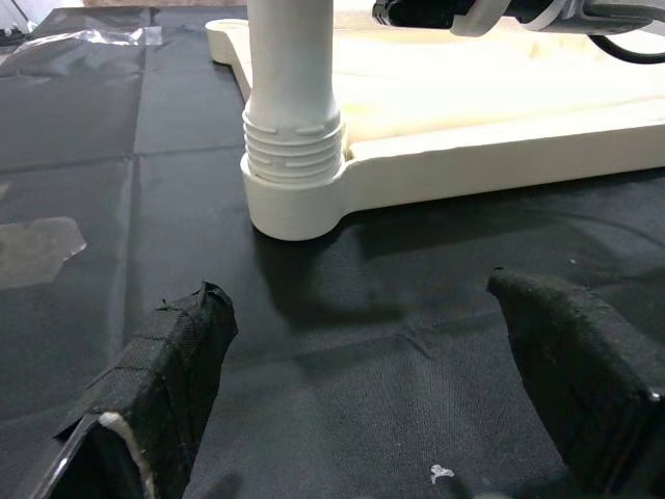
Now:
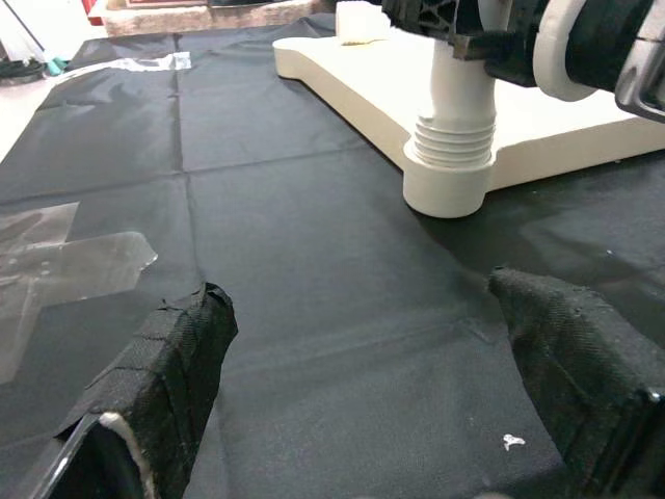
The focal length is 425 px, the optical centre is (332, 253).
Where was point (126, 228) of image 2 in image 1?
[57, 213]
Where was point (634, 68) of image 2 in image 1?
moved
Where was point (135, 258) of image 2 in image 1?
[61, 246]
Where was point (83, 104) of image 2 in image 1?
[38, 75]
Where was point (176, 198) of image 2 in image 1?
[119, 182]
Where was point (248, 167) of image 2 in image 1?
[204, 153]
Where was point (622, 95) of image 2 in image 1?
moved
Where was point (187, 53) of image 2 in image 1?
[159, 28]
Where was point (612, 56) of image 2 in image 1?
moved
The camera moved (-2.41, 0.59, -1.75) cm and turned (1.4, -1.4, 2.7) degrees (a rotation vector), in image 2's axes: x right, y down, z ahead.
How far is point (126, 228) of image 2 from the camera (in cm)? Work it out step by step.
In image 1: (57, 213)
Lens distortion: small
Without the rotation = (57, 213) rotated by (-1.4, 1.4, -2.7) degrees = (71, 237)
Shift in x = 71 − 126 = -55 px
Pixels from centre = 71 − 332 = -261 px
Depth = (focal length × move right − pixels from centre × move ahead) / shift = (425 × (-2.41) − (-261) × (-1.75)) / (-55) = (-1024.25 − 456.75) / (-55) = -1481 / (-55) = 26.9 cm
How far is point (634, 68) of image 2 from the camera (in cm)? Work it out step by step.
In image 1: it moved, so can't triangulate
Depth ≈ 14.9 cm
